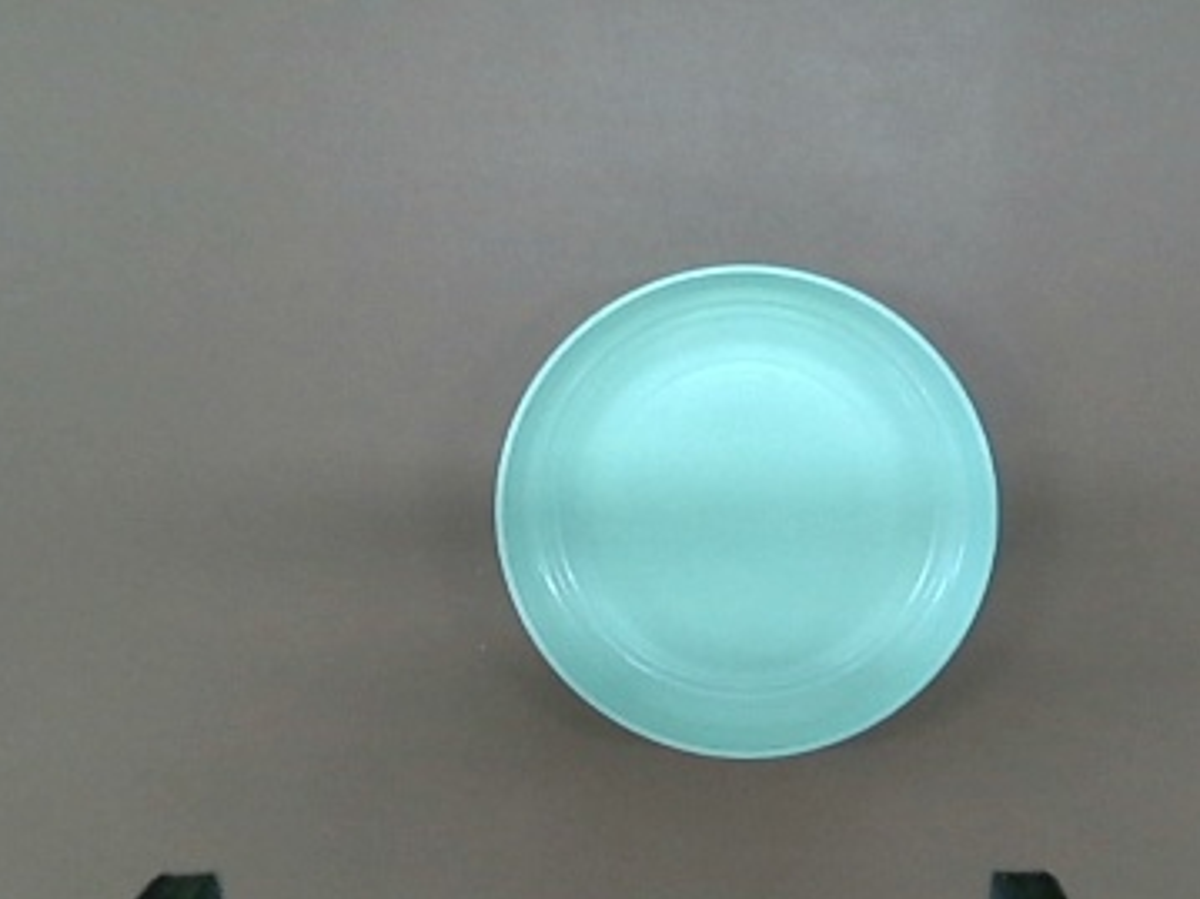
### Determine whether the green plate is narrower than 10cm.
No.

